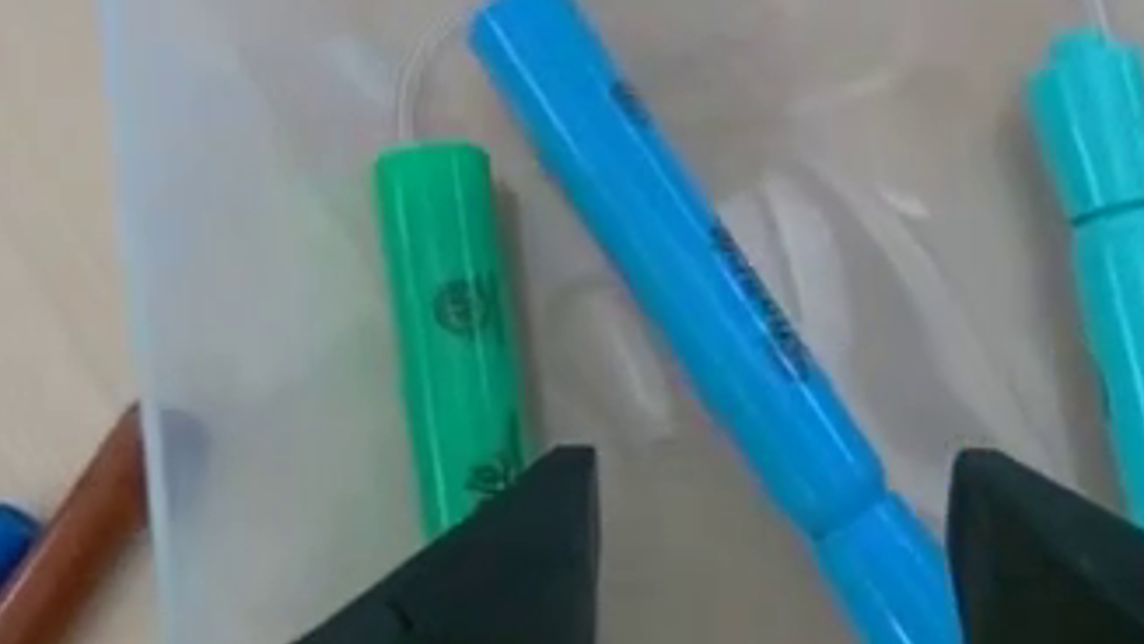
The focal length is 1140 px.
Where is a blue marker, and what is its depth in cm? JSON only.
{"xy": [683, 320], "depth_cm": 16.0}
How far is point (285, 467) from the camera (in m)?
0.18
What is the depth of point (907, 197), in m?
0.18
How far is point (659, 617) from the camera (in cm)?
17.4
